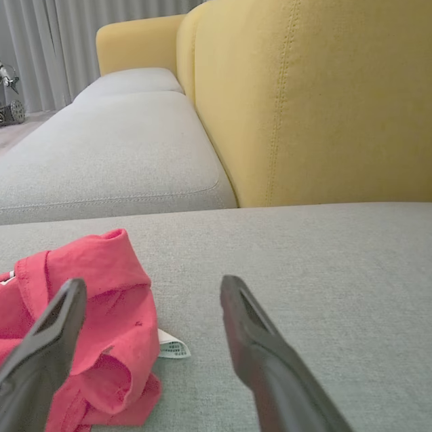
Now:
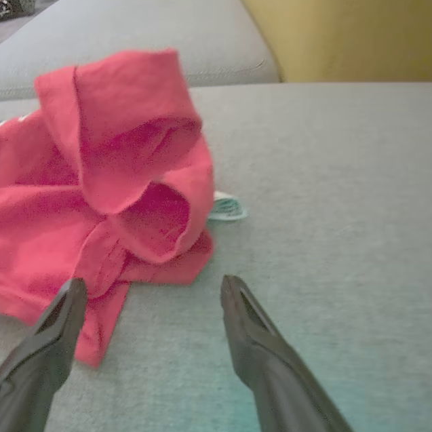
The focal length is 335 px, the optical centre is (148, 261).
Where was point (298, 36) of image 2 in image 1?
[244, 163]
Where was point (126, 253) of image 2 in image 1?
[86, 402]
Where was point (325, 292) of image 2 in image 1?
[254, 427]
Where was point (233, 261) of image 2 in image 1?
[179, 399]
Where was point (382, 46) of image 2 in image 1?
[311, 174]
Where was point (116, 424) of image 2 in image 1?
out of view
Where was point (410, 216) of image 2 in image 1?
[325, 348]
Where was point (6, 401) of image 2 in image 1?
on the gripper
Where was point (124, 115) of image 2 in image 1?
hidden
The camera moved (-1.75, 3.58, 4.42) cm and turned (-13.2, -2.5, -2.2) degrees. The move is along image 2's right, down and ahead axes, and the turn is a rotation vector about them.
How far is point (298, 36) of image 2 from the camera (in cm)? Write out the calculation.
Match in image 1: (244, 163)
Lens distortion: too large to triangulate
Depth by eye ≈ 47.7 cm
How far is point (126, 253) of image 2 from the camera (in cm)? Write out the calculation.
Match in image 1: (86, 402)
Lens distortion: small
Without the rotation = (86, 402) rotated by (13.2, 2.5, 2.2) degrees = (101, 315)
Parallax in y = 315 - 253 = 62 px
Pixels from centre = 315 - 261 = 54 px
Depth = (focal length * move down - pixels from centre * move ahead) / parallax = (335 * 3.58 - 54 * 4.42) / 62 = (1199.3 - 238.68) / 62 = 960.62 / 62 = 15.5 cm
